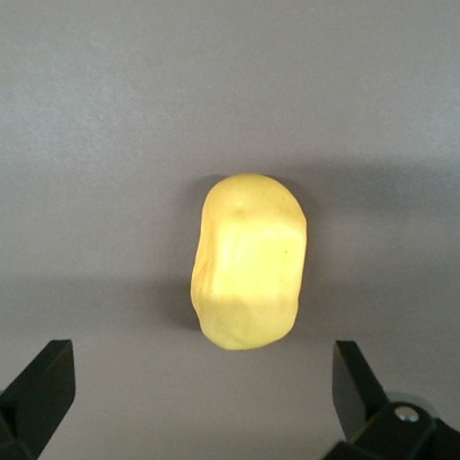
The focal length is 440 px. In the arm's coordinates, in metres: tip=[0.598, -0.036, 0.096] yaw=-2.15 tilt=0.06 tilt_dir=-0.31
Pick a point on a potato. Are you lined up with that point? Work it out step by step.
Potato: pixel (252, 244)
Spot straight below the gripper: (212, 328)
Offset right in the image ≈ 0.020 m
Offset up in the image ≈ 0.041 m
Image right, in the arm's axes = (cos(yaw), sin(yaw)) = (cos(-2.15), sin(-2.15)) = (-0.547, -0.837)
Image up, in the arm's axes = (-sin(yaw), cos(yaw)) = (0.837, -0.547)
Move = offset right · image right + offset up · image up = 0.020 · (-0.547, -0.837) + 0.041 · (0.837, -0.547) = (0.023, -0.039) m
Goal = tip + move = (0.598, -0.036) + (0.023, -0.039) = (0.621, -0.075) m
Distance to move = √(0.023² + (-0.039)²) = 0.045 m
Lined up (within 0.02 m)? 0.045 ≥ 0.02, so no
